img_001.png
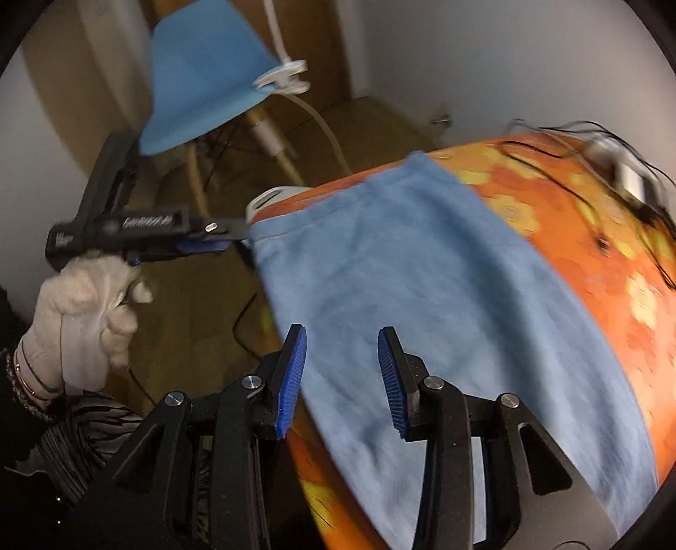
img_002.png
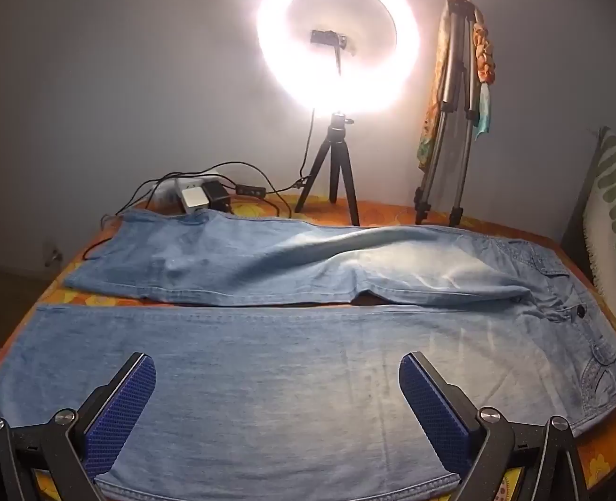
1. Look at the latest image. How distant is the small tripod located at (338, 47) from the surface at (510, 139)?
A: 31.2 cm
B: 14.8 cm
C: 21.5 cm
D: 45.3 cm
D
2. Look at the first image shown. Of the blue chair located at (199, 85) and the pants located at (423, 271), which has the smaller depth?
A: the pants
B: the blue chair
A
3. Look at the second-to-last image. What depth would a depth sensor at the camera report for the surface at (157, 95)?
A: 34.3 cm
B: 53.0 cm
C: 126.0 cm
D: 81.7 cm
B
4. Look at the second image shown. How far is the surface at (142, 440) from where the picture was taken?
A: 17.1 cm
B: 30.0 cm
A
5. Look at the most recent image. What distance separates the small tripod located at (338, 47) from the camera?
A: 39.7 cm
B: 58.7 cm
A
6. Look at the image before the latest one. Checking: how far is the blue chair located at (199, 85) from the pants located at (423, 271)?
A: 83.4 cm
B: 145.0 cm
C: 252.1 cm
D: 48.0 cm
A
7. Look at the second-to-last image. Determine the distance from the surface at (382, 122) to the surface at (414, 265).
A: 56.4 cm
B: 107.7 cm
B
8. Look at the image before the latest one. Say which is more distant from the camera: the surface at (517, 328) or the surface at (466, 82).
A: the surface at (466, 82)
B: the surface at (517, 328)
A
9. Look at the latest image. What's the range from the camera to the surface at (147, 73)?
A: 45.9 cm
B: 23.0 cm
A
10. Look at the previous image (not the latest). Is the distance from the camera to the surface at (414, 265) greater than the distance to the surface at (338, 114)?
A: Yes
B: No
B
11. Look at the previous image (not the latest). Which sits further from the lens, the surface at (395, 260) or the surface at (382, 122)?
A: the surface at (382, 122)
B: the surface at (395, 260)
A
